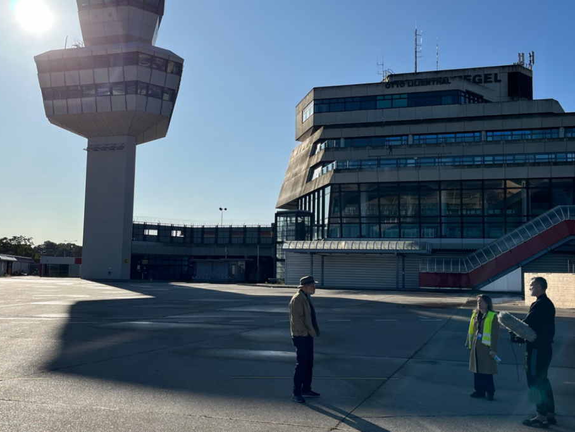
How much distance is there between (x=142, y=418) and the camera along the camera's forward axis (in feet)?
24.1

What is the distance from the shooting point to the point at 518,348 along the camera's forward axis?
525 inches

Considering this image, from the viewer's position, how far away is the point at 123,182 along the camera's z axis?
65649 millimetres

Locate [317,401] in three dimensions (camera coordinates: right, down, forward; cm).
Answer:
(45, 284, 839)

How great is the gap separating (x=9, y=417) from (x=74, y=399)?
1188mm

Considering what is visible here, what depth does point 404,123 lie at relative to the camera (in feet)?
179

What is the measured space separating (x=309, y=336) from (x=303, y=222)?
1829 inches

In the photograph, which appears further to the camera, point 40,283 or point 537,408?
point 40,283

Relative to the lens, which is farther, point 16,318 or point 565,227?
point 565,227

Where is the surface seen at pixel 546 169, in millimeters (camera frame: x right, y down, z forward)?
(21892, -3924, 46426)

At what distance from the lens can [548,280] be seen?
29.0 meters

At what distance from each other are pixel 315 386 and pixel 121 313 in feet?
47.4

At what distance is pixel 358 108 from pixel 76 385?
52.0 m

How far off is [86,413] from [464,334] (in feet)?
38.2

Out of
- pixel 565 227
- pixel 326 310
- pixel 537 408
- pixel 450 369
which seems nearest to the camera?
pixel 537 408

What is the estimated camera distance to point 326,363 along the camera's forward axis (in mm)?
11450

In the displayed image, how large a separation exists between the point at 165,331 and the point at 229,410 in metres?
8.94

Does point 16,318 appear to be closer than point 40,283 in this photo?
Yes

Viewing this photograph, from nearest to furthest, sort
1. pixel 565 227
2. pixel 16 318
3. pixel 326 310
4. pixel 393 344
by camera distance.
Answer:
pixel 393 344, pixel 16 318, pixel 326 310, pixel 565 227

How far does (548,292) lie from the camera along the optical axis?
2860cm

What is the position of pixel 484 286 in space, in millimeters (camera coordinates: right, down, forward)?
(14511, 5203, 40544)

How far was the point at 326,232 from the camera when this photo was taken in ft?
170

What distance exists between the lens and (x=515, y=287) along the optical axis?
131 feet
